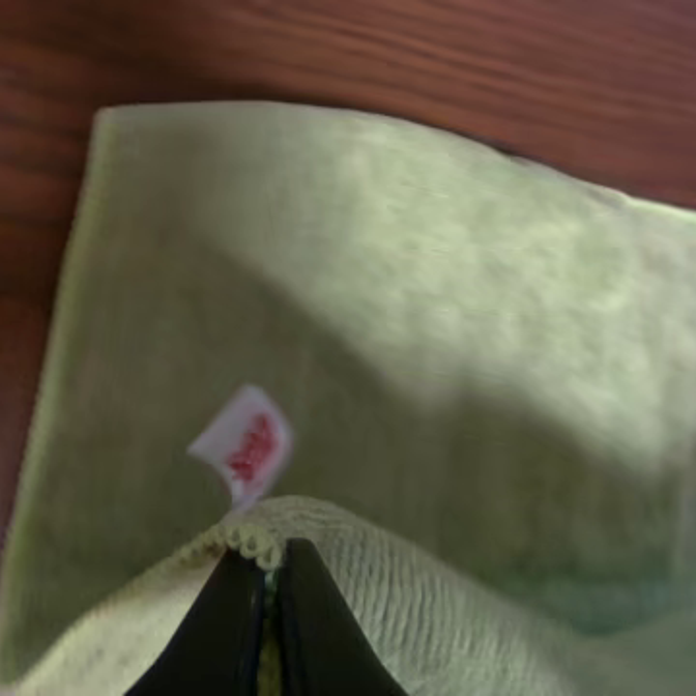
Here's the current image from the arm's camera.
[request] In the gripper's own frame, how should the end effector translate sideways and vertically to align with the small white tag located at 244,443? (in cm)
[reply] left by 0.6 centimetres; down by 3.1 centimetres
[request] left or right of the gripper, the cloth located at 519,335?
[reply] right
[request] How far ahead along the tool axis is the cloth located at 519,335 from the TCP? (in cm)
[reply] 13.3 centimetres
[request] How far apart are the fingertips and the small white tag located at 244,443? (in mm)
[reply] 85 millimetres
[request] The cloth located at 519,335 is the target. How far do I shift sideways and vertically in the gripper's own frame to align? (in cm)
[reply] right by 9.1 centimetres; down by 2.2 centimetres
